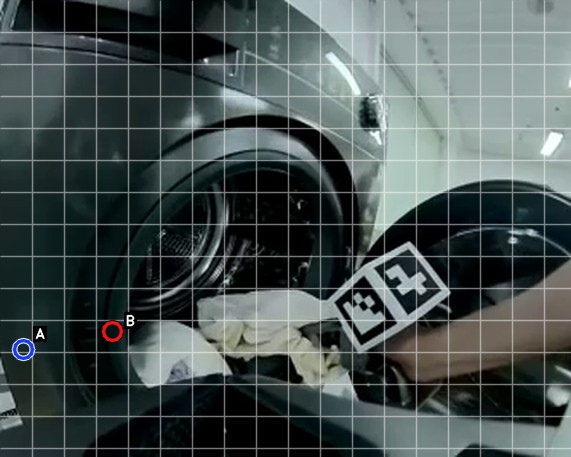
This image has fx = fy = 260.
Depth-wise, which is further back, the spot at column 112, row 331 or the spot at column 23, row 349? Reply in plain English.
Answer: The spot at column 112, row 331 is further.
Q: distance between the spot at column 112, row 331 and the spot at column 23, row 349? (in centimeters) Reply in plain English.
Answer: Straight line: 8.5 cm.
